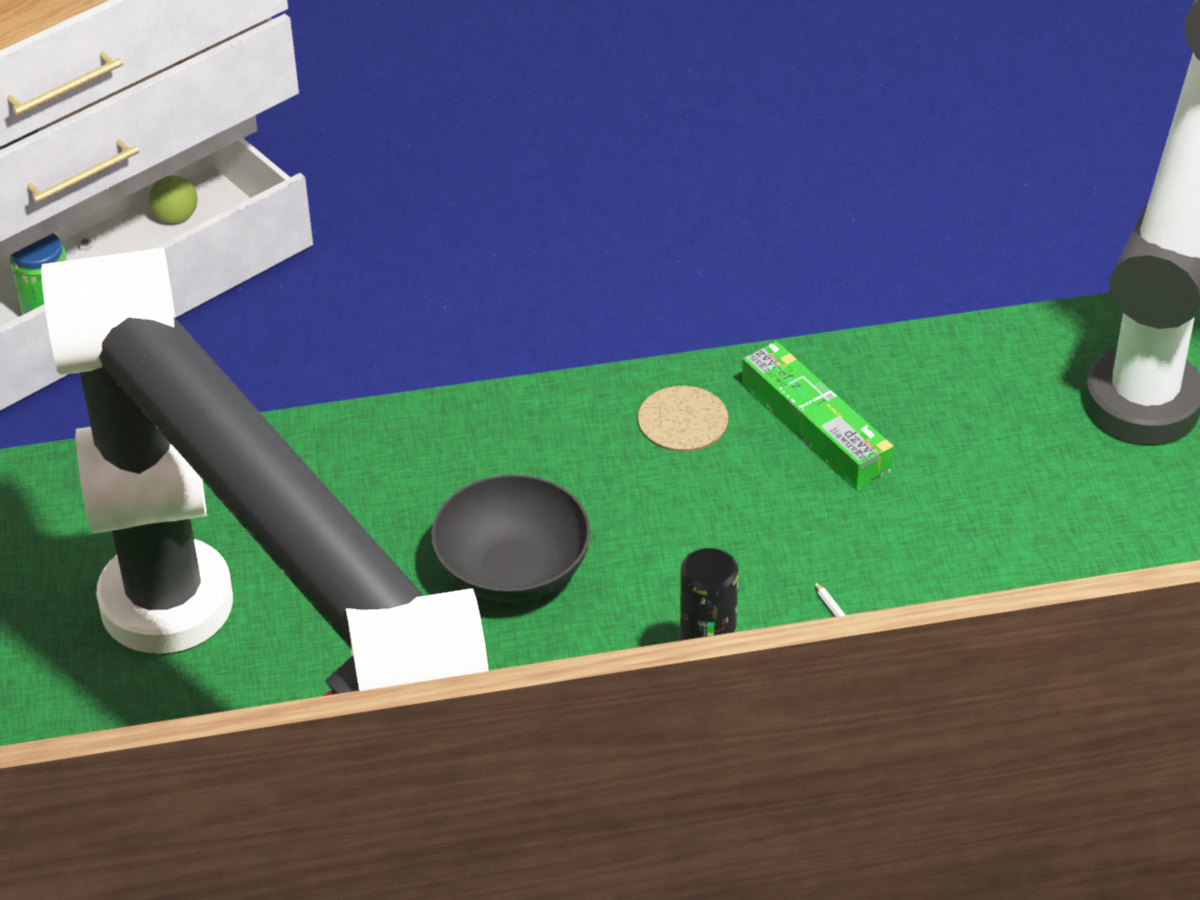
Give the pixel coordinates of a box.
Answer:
(817, 415)

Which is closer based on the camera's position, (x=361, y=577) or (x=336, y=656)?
(x=361, y=577)

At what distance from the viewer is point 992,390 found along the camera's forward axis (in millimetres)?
2800

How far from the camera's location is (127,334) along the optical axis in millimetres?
2303

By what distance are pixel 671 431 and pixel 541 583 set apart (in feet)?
0.94

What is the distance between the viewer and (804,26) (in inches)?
171.90

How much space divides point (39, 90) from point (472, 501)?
44.53 inches

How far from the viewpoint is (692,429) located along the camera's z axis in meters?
2.76

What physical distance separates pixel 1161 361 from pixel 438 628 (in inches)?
35.22

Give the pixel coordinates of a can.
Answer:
(708, 594)

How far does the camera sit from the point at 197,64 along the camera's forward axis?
11.859ft

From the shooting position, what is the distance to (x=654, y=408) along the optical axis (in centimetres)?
278.2

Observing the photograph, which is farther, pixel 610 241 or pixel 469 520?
pixel 610 241

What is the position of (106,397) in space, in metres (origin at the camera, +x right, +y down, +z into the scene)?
(-0.437, -0.046, 2.368)

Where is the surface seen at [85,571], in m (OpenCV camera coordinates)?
(-0.508, 0.120, 2.637)

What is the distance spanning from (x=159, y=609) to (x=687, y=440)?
0.57 meters

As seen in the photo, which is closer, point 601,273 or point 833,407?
point 833,407

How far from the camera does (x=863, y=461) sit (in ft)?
8.78

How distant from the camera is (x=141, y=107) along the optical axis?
11.780ft
